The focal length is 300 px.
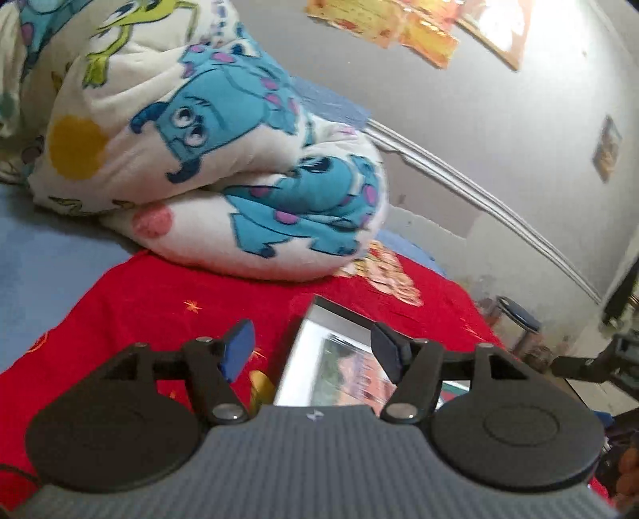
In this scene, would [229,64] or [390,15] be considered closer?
[229,64]

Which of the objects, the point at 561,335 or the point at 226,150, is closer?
the point at 226,150

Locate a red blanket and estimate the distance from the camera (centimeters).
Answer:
(167, 302), 29.0 centimeters

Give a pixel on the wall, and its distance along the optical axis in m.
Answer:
(499, 119), 1.126 m

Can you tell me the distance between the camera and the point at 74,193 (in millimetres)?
274

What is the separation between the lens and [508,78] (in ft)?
3.394

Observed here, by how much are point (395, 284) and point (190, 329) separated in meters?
0.469

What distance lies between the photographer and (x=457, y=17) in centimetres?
90.8

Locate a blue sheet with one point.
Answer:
(47,248)

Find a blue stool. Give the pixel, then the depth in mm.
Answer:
(519, 318), 1120 mm

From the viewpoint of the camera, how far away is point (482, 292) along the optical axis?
1.512m

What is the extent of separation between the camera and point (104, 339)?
0.644ft

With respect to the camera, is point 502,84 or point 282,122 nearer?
point 282,122

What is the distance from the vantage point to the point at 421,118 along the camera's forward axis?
111.6cm

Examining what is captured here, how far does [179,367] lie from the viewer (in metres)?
0.085

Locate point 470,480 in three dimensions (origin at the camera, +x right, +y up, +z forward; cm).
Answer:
(2.8, -4.1, 3.7)

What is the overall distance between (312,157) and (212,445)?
45.9cm

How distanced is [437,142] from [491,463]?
52.80 inches

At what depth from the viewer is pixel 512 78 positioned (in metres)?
1.035

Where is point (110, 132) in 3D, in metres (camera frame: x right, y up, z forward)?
(-0.225, 0.133, 0.248)

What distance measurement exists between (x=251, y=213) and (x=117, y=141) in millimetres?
203
